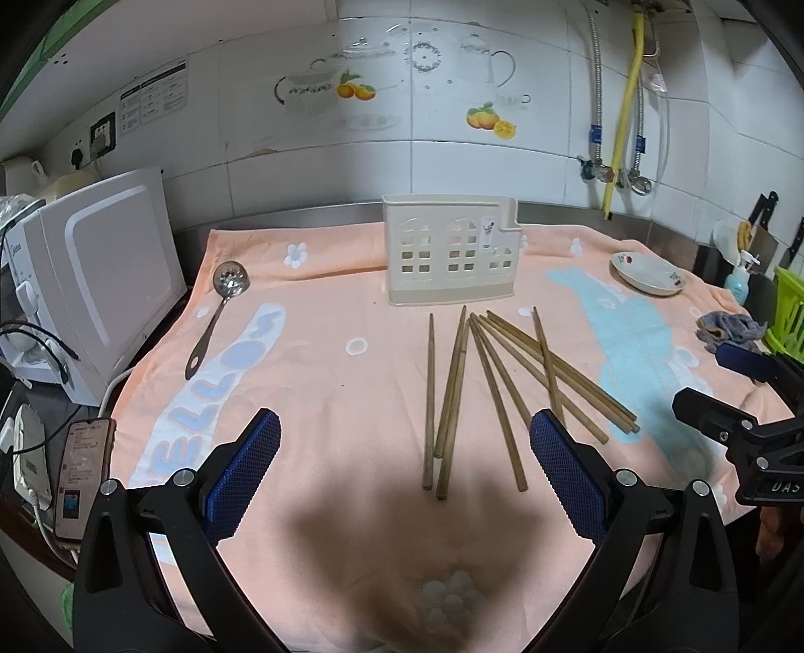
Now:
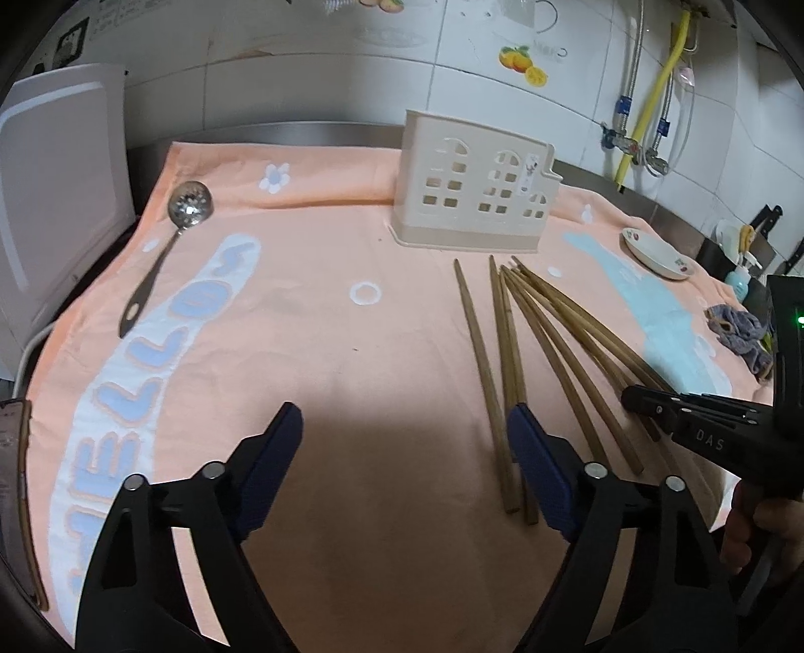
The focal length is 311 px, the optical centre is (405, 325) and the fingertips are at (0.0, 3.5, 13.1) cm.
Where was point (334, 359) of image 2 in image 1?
[327, 391]
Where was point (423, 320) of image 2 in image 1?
[394, 364]
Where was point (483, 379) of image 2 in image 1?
[428, 405]
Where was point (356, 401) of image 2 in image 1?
[337, 418]
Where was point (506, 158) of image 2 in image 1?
[464, 225]
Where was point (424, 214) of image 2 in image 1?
[405, 280]
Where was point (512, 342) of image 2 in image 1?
[457, 377]
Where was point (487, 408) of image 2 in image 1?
[426, 426]
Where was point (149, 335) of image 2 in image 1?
[208, 378]
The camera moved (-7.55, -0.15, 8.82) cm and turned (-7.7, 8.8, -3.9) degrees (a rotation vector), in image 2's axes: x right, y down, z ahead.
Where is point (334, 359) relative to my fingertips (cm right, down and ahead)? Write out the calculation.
Match in image 1: (327, 391)
Lens distortion: small
Without the rotation = (327, 391) rotated by (7.7, -8.8, 3.9) degrees = (273, 343)
Parallax in x = 273 - 334 = -61 px
Pixels from centre = 273 - 405 = -132 px
Depth = (focal length · move right - pixels from centre · move ahead) / parallax = (311 · (-7.55) - (-132) · 8.82) / (-61) = (-2348.05 - (-1164.24)) / (-61) = -1183.81 / (-61) = 19.4 cm
Right of the camera = (x - centre x) · depth / focal length = (334 - 405) · 19.4 / 311 = -4.4 cm
Down from the camera = (y - centre y) · depth / focal length = (359 - 325) · 19.4 / 311 = 2.1 cm
Offset = (right, down, depth) - fingertips = (-4.4, 2.1, 19.4) - (0.0, 3.5, 13.1) = (-4.4, -1.4, 6.3) cm
Between the fingers? no
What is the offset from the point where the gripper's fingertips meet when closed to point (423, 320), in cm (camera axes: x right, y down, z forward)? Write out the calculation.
Match in image 1: (394, 364)
Lens distortion: small
Without the rotation = (394, 364) rotated by (7.7, -8.8, 3.9) degrees = (345, 320)
Parallax in x = 345 - 423 = -78 px
Pixels from centre = 345 - 405 = -60 px
Depth = (focal length · move right - pixels from centre · move ahead) / parallax = (311 · (-7.55) - (-60) · 8.82) / (-78) = (-2348.05 - (-529.2)) / (-78) = -1818.85 / (-78) = 23.3 cm
Right of the camera = (x - centre x) · depth / focal length = (423 - 405) · 23.3 / 311 = 1.3 cm
Down from the camera = (y - centre y) · depth / focal length = (320 - 325) · 23.3 / 311 = -0.4 cm
Offset = (right, down, depth) - fingertips = (1.3, -0.4, 23.3) - (0.0, 3.5, 13.1) = (1.3, -3.9, 10.2) cm
Between the fingers? no
